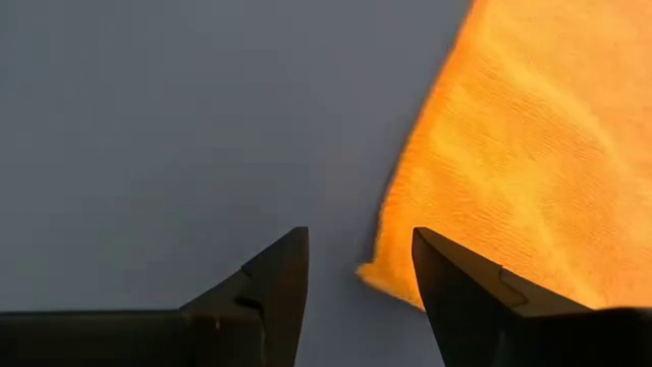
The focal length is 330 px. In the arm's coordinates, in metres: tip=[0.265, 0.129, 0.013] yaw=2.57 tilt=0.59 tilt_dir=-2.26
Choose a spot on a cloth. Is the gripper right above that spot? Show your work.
Cloth: pixel (524, 176)
Spot straight below the gripper: (352, 244)
Gap right in the picture ≈ 0.073 m
Gap up in the picture ≈ 0.028 m
Picture right, in the arm's axes = (cos(yaw), sin(yaw)) = (cos(2.57), sin(2.57)) = (-0.841, 0.541)
Picture up, in the arm's axes = (-sin(yaw), cos(yaw)) = (-0.541, -0.841)
Move = gap right · picture right + gap up · picture up = 0.073 · (-0.841, 0.541) + 0.028 · (-0.541, -0.841) = (-0.077, 0.016) m
Target = tip + move = (0.265, 0.129) + (-0.077, 0.016) = (0.188, 0.145) m
Distance to move = √((-0.077)² + 0.016²) = 0.079 m
Lined up (within 0.02 m)? 0.079 ≥ 0.02, so no
